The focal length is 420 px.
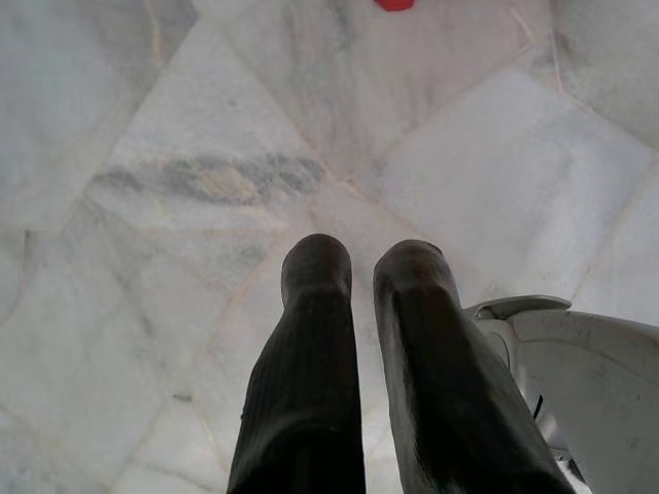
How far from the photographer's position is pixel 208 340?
67.9cm

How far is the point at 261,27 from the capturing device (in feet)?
2.196

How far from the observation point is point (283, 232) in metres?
0.663

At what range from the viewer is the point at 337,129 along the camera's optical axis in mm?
655

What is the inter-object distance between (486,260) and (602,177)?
0.693 ft

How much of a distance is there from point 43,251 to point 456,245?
68.8 cm

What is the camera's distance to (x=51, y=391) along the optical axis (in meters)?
0.710

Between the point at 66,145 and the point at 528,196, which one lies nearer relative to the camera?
the point at 528,196

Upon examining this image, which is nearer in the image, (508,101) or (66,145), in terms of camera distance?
(508,101)

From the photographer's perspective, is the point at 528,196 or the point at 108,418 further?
the point at 108,418

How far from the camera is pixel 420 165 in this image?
2.108 feet

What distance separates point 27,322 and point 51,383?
0.370 feet

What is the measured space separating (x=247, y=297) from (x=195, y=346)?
0.394ft

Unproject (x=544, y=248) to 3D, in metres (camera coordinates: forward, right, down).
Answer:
(0.628, 0.316, 0.002)

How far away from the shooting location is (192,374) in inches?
26.91

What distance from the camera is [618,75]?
62.0 centimetres

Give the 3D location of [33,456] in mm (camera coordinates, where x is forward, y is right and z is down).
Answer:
(712, -513, 358)

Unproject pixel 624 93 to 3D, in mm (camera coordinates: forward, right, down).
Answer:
(619, 432, -229)

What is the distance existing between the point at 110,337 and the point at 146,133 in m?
0.346

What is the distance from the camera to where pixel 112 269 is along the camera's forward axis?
2.288ft

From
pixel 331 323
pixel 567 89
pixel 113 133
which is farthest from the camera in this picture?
pixel 113 133

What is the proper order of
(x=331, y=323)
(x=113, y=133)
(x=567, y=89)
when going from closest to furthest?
1. (x=331, y=323)
2. (x=567, y=89)
3. (x=113, y=133)

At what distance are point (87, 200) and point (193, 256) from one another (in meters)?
0.212
